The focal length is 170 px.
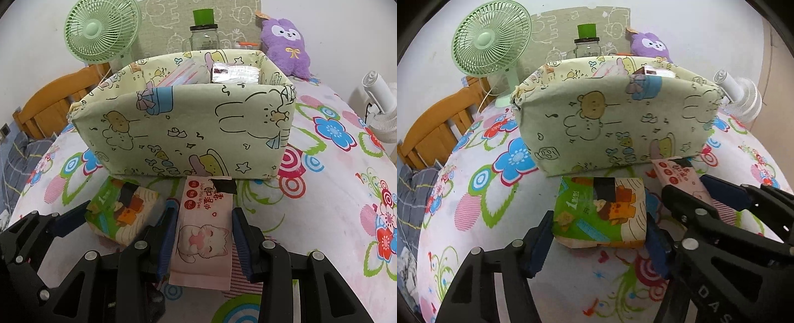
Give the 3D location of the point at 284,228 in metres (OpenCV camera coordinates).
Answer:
(0.073, 0.056, 0.123)

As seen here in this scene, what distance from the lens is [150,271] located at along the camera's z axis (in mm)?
61

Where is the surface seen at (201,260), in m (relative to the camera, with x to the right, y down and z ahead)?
(0.002, 0.064, 0.096)

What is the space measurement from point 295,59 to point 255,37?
0.176 m

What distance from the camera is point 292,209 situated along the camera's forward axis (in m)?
0.133

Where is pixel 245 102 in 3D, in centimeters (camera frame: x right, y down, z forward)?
(2.9, -3.7, 9.8)

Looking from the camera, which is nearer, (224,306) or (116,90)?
(224,306)

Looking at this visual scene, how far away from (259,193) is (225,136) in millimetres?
66

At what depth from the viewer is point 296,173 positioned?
0.159 metres

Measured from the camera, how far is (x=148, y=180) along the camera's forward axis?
0.583 ft

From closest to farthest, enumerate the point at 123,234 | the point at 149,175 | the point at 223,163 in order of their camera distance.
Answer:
the point at 123,234
the point at 223,163
the point at 149,175

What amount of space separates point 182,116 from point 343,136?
246 mm

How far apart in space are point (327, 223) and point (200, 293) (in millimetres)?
125

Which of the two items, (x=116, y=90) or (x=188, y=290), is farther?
(x=116, y=90)

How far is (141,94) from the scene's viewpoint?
10.4 centimetres

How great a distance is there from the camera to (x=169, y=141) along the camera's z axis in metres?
0.134

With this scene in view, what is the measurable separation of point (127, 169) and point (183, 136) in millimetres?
81

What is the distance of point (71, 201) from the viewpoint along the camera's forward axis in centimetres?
17.3

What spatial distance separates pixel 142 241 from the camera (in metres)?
0.077

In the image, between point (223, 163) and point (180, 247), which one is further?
point (223, 163)

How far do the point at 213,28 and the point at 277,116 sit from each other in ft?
1.227

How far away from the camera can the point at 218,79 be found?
153 mm

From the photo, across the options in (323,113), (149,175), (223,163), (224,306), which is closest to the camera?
(224,306)
